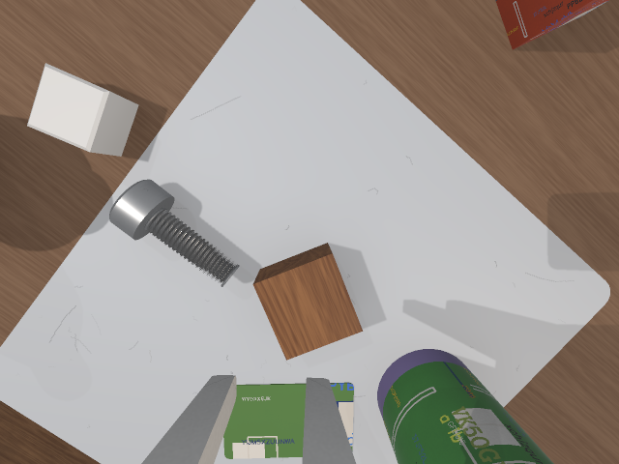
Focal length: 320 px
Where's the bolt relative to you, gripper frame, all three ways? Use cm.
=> left: 7.4, then up: 3.0, then forward: 9.2
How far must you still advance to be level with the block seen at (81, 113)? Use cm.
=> 8.4
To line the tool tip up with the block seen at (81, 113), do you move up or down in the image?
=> up
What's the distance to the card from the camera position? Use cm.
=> 21.1
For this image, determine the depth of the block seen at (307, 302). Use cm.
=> 16.9
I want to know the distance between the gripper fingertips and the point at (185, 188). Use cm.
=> 14.0
